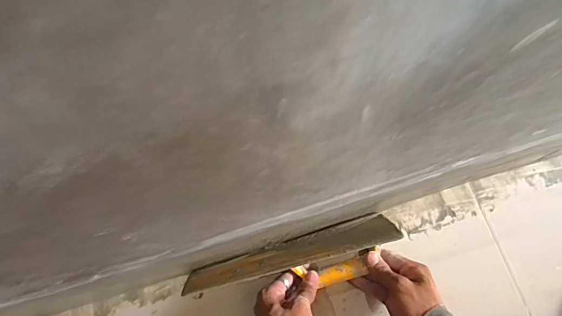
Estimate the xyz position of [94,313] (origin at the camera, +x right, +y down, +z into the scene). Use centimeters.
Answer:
(-27.5, 22.8, 56.9)

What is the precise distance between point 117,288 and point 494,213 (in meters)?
0.584

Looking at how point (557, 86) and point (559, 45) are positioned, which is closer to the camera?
point (559, 45)

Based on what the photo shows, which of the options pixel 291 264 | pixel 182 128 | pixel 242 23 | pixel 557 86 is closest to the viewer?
pixel 242 23

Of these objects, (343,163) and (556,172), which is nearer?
(343,163)

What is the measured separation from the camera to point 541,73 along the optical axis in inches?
7.76

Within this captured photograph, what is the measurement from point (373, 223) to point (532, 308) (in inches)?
10.21

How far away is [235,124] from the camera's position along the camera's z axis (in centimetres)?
14.1

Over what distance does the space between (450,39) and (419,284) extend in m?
0.427

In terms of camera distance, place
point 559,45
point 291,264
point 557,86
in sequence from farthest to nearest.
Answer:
point 291,264, point 557,86, point 559,45

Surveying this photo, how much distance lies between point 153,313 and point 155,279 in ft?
0.158

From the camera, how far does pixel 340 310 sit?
1.133m

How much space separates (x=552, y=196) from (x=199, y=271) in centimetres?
55.5

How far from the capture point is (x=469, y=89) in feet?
0.606

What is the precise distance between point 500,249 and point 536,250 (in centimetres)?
5.2

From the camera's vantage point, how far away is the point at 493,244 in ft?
1.924

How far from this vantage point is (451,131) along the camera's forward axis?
26.1 cm

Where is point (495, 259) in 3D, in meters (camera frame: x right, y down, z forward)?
(0.322, 0.152, 0.583)

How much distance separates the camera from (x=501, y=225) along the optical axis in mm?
591

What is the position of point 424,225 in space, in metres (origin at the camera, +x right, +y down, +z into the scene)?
(0.219, 0.103, 0.595)

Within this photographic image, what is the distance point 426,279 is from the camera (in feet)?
1.621

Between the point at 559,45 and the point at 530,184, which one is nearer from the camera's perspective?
the point at 559,45

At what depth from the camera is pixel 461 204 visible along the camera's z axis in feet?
1.981
